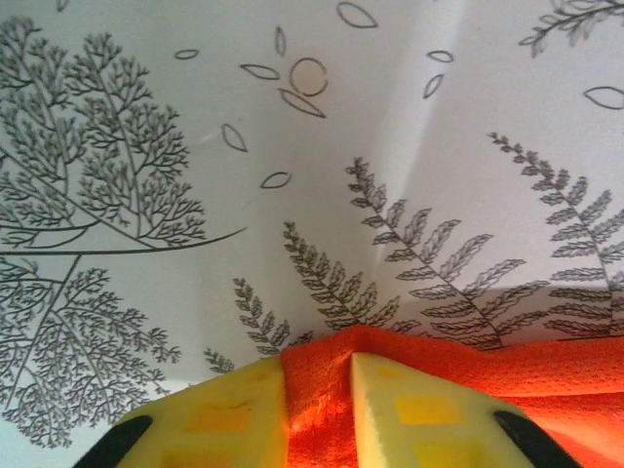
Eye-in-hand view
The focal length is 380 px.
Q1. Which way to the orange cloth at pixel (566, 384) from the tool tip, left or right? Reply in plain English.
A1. With the gripper as reference, the orange cloth sits to the right.

